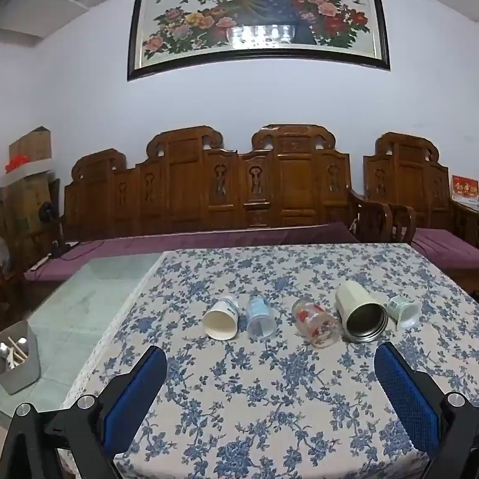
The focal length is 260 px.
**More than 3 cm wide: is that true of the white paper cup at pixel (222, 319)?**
yes

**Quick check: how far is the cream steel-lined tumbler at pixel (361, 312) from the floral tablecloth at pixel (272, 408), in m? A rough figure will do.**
about 0.26 m

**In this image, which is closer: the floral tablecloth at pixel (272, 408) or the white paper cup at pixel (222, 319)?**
the floral tablecloth

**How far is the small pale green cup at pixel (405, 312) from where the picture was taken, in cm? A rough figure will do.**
about 50 cm

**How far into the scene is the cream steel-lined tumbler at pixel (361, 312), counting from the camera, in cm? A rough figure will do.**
about 49 cm

